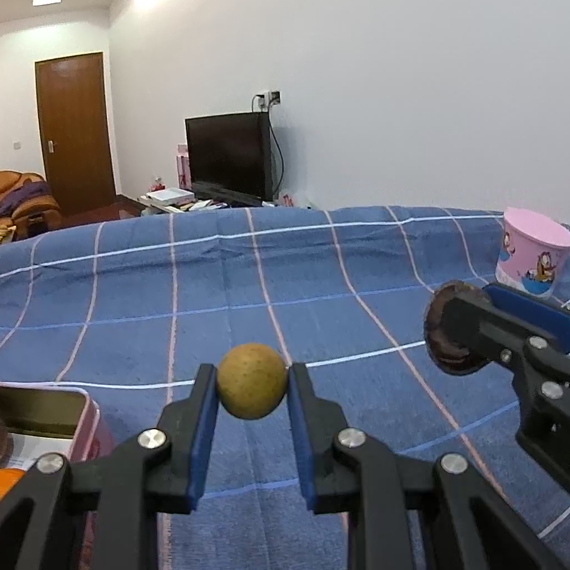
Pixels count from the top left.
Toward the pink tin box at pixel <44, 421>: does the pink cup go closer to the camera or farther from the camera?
closer
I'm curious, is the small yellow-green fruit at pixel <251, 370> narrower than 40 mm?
yes
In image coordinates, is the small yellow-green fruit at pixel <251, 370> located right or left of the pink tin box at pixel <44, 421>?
right
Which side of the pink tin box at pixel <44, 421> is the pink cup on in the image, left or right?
right
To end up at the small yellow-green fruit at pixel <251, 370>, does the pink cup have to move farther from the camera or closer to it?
closer
